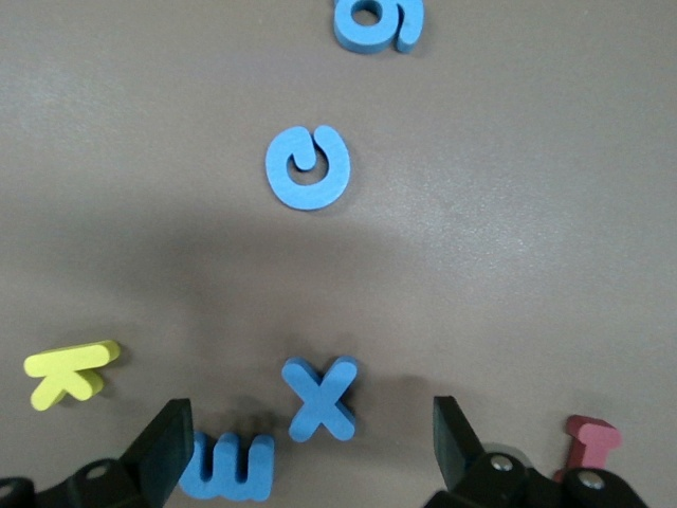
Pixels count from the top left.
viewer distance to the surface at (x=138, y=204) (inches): 6.3
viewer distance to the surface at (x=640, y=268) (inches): 6.3
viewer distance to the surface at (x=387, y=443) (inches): 6.5
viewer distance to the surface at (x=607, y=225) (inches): 6.3
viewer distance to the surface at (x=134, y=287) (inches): 6.3
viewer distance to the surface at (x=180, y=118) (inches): 6.2
